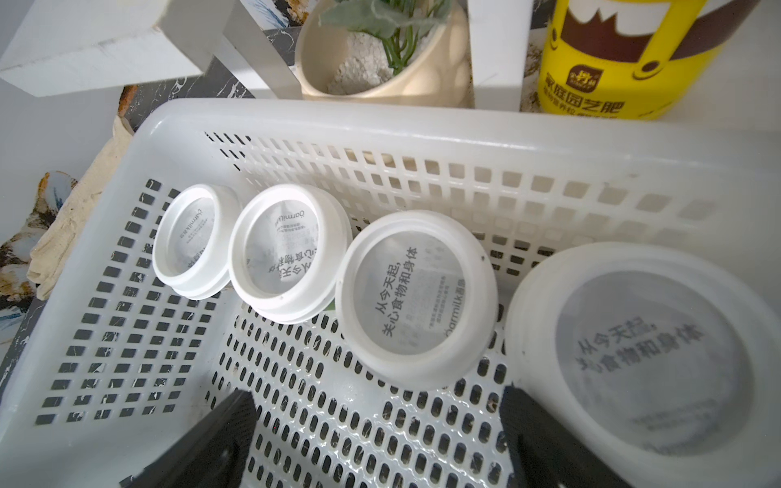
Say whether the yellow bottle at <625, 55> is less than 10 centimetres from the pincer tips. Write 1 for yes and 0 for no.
0
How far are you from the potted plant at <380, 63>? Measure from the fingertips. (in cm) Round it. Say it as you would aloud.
Eighteen centimetres
